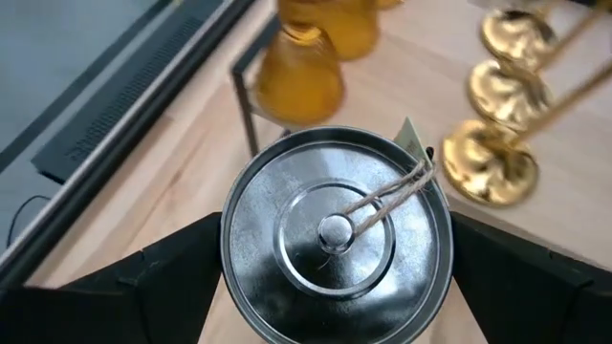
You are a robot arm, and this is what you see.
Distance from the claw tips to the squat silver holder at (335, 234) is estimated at 15 mm.
